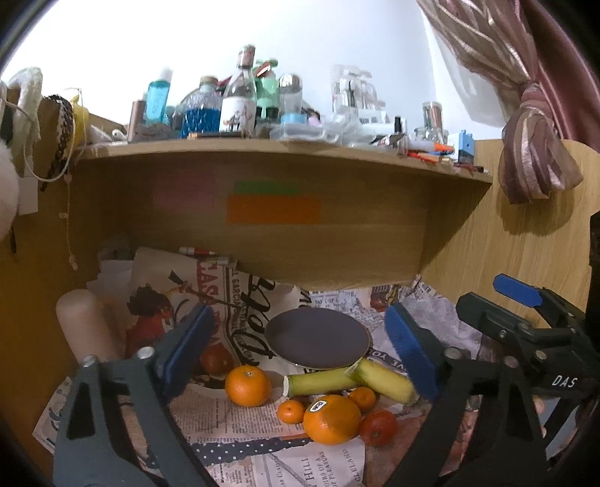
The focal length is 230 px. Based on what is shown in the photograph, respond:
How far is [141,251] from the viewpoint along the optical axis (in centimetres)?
34.9

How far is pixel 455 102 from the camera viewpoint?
442mm

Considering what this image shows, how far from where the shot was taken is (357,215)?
1.762ft

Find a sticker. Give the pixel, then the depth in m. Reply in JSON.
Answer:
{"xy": [318, 406], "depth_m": 0.209}

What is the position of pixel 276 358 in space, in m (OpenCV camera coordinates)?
(-0.040, 0.200, 0.353)

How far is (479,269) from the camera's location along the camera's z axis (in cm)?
38.8

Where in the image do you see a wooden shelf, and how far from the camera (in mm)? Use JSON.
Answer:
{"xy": [285, 150], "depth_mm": 265}

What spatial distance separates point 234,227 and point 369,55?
577mm

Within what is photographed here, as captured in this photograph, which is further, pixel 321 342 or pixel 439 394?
pixel 321 342

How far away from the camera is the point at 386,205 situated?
1.786 feet

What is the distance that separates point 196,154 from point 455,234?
561 mm

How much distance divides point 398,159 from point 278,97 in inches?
9.19

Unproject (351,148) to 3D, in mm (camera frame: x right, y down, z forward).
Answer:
(67, -121, 278)

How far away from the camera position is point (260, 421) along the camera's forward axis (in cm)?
22.0

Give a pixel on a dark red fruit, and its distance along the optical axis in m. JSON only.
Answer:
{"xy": [216, 360], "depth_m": 0.297}

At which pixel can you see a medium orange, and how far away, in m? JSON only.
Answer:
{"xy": [248, 386], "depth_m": 0.245}

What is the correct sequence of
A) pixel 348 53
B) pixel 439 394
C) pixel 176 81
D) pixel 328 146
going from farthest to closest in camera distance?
pixel 348 53 → pixel 176 81 → pixel 328 146 → pixel 439 394

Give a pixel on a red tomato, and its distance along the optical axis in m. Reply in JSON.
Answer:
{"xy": [379, 427], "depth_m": 0.182}

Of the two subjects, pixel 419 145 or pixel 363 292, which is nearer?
pixel 419 145

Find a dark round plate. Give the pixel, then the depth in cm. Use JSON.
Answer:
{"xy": [318, 339], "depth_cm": 40.9}

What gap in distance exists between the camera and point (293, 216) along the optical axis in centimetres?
50.9

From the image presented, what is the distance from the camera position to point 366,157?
28.6 cm

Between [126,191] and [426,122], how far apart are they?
0.741 metres
